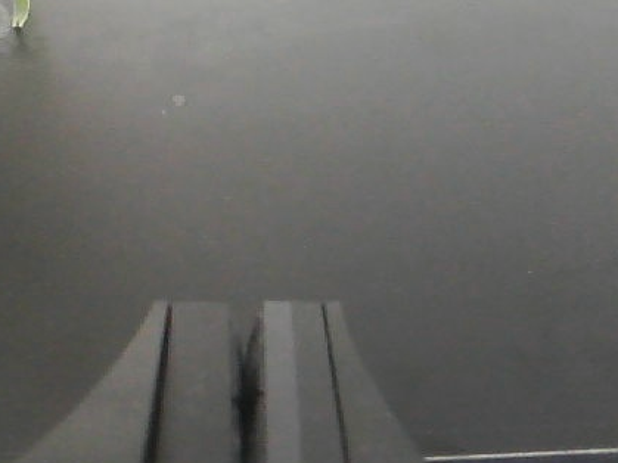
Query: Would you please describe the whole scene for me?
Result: The photo looks onto a plain, dark grey surface that is mostly empty, apart from a few pale specks. Two grey gripper fingers reach in from the bottom edge. In the top left corner, a small green and whitish item is only partly in view.
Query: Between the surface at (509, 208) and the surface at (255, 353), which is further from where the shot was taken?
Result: the surface at (509, 208)
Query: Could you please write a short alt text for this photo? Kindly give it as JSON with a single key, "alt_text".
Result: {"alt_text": "Grey gripper fingers above a mostly empty dark surface, with something green partly visible in the top left corner."}
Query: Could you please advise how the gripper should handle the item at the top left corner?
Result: Please move the camera to see the whole item first, then approach slowly and grip it gently.
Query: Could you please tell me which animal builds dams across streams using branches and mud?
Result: The beaver.
